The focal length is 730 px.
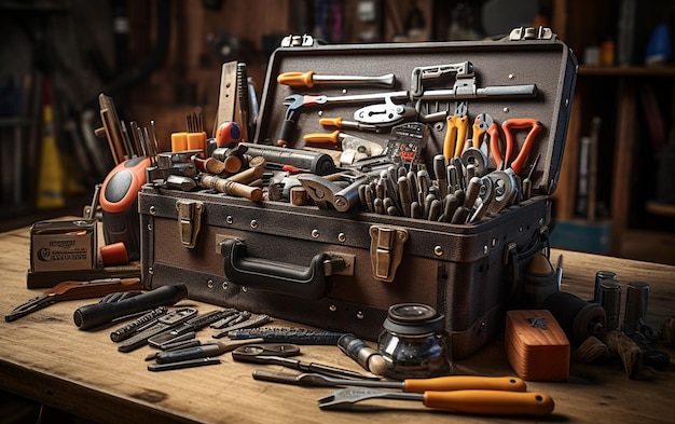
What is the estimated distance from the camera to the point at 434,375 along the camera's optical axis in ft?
3.78

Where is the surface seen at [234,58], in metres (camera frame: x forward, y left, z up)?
(4.12, 0.58, 0.86)

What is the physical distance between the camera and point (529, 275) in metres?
1.38

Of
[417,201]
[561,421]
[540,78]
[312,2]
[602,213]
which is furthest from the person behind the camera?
[312,2]

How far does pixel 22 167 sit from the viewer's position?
4.16 m

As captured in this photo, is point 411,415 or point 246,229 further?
point 246,229

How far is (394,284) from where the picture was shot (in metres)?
1.29

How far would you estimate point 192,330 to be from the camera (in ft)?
4.43

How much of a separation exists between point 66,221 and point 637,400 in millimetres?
1234

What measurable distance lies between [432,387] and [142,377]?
0.45m

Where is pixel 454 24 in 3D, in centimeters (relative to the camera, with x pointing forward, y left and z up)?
(366, -58, 93)

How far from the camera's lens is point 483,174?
141cm

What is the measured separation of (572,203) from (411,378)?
2.45 m

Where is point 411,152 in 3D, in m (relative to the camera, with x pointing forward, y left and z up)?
(1.68, -0.17, 0.14)

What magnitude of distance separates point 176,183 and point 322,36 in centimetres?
259

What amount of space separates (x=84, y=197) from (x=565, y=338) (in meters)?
3.67

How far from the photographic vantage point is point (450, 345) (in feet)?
3.99

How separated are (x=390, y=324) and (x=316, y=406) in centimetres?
18

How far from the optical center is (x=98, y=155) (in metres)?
4.25

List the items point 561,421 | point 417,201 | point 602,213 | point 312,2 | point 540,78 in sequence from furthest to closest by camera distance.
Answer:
point 312,2, point 602,213, point 540,78, point 417,201, point 561,421

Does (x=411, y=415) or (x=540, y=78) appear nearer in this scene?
(x=411, y=415)

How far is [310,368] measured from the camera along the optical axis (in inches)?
46.8
